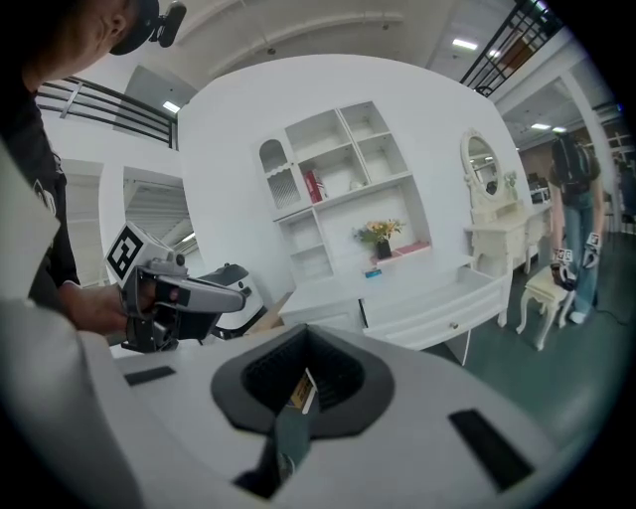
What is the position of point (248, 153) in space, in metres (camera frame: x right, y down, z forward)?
(-0.605, -0.954, 1.209)

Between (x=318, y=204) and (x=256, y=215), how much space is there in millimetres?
633

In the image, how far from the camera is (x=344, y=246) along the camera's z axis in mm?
1216

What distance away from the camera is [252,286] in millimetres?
1162

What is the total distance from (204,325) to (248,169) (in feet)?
4.774

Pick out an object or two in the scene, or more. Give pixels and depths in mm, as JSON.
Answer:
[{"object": "drawer", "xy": [437, 309], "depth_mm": 373}]

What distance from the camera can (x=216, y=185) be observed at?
4.369 feet

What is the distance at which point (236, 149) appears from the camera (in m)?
1.229

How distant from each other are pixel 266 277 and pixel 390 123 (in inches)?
62.82

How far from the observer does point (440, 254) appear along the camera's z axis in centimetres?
71.5

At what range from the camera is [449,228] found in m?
1.016

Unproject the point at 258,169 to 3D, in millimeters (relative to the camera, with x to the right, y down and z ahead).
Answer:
(-391, -614, 973)

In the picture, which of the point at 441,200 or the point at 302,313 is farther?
the point at 441,200

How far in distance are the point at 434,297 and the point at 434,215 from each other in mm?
814

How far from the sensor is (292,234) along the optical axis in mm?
1265

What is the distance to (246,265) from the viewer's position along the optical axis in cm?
139.9

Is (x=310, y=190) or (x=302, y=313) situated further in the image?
(x=310, y=190)

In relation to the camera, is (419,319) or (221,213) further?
(221,213)
